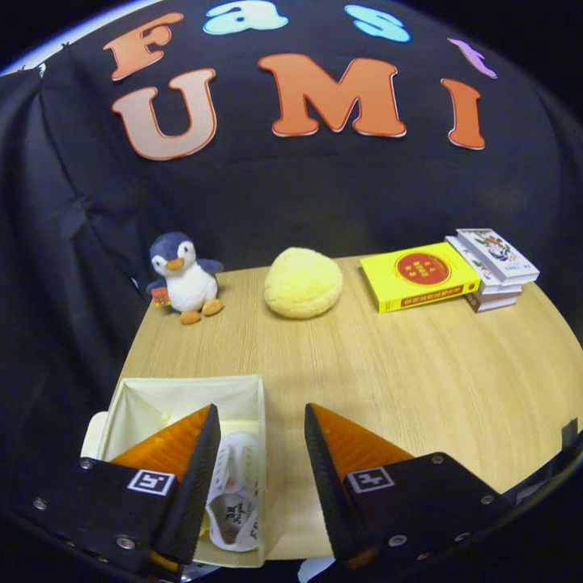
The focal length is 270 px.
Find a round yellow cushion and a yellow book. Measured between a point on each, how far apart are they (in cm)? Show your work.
Round yellow cushion: at (303, 282), depth ≈ 49.0 cm
Yellow book: at (419, 275), depth ≈ 51.3 cm
Difference in the image plane ≈ 27.3 cm
Depth difference = 51.3 − 49.0 = 2.3 cm
Total distance = √(difference in the image plane² + depth difference²) = √(27.3² + 2.3²) = 27.4 cm
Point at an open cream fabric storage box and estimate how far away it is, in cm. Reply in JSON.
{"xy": [187, 405], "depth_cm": 32.0}
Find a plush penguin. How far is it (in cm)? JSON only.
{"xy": [184, 278], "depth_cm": 55.3}
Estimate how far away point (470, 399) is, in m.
0.320
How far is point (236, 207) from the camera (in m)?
0.707
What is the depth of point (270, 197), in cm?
67.2
